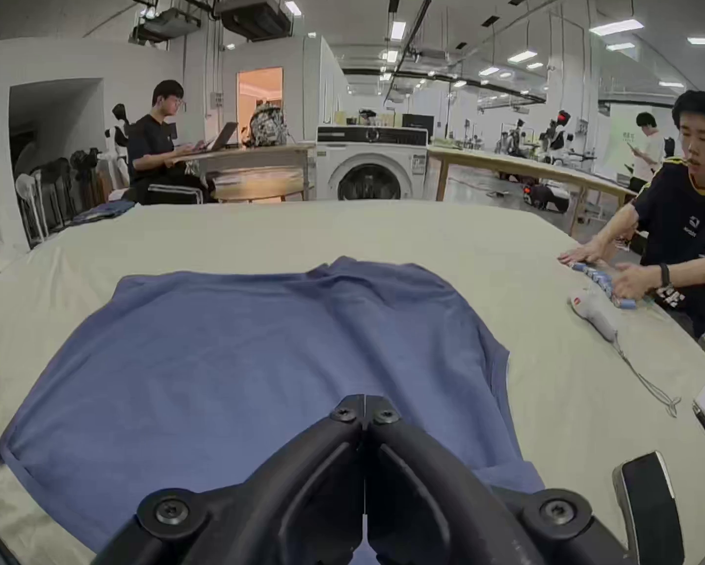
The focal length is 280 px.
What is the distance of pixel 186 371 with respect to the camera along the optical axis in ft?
0.991

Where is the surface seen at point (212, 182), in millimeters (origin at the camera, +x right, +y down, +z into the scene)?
(-1071, -754, 1870)

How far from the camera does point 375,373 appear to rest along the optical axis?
1.018 ft

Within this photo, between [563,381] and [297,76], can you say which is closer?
[563,381]

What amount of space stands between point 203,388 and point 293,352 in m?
0.121

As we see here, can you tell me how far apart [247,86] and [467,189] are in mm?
5698

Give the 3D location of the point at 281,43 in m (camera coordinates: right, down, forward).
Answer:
(-1.631, -5.209, 4.514)

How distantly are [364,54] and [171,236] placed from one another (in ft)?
28.393

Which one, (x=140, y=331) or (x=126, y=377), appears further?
(x=140, y=331)

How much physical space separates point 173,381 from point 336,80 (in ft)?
27.898

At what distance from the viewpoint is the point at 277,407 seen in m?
0.274

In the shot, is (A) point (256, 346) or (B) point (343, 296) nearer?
(A) point (256, 346)

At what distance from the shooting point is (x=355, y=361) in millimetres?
329

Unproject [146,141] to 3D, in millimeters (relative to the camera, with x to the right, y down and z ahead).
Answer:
(-1333, -887, 1320)

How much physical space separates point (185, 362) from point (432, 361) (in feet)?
1.022

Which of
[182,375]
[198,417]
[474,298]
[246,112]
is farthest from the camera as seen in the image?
[246,112]

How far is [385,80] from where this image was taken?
22.049 ft

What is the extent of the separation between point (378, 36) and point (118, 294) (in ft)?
29.495

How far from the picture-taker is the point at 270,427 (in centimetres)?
25.2

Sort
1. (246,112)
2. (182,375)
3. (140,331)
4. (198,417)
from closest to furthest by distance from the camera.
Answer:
(198,417) → (182,375) → (140,331) → (246,112)

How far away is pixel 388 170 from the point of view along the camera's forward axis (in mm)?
1406

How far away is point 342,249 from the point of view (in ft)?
1.991

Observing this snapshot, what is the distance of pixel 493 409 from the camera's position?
0.787 ft
